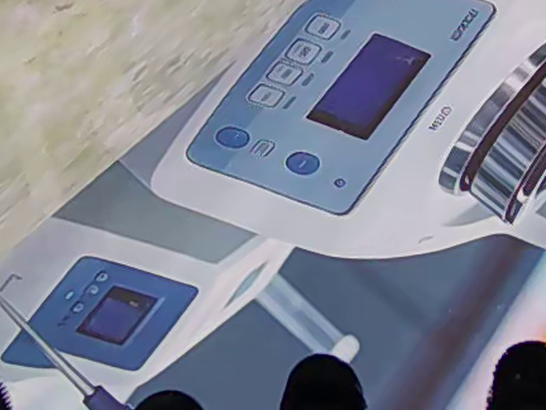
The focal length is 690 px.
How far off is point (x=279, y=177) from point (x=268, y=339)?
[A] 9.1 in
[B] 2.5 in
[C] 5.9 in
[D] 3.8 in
C
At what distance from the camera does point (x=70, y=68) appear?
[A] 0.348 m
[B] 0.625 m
A
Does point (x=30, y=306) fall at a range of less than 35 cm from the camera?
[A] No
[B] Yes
A
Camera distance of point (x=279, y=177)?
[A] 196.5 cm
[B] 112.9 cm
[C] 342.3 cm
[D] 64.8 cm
D
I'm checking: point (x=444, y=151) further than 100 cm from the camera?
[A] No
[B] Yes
A
